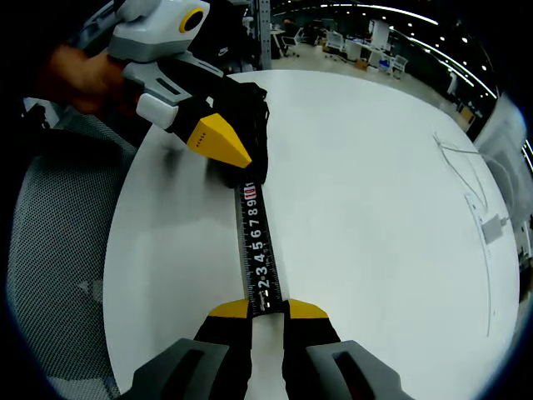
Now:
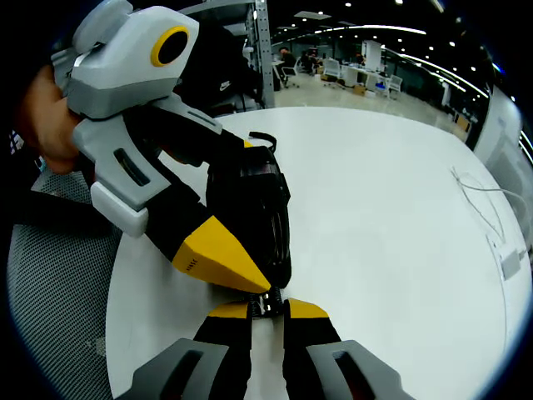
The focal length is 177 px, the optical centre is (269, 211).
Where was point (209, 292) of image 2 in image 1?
[208, 189]
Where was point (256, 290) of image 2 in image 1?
[245, 161]
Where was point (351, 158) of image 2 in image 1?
[332, 106]
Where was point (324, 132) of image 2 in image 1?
[313, 89]
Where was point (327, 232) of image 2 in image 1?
[305, 149]
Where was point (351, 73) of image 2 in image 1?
[355, 48]
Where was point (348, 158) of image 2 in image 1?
[329, 105]
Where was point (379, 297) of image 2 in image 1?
[349, 199]
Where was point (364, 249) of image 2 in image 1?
[335, 163]
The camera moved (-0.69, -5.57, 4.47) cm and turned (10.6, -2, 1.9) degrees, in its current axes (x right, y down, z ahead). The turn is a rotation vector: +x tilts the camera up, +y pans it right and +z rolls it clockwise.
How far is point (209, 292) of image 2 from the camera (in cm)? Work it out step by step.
Match in image 1: (208, 189)
Lens distortion: too large to triangulate
Estimated depth ~ 12.9 cm
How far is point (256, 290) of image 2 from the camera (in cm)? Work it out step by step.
Match in image 1: (245, 161)
Lens distortion: too large to triangulate
Estimated depth ~ 8.9 cm
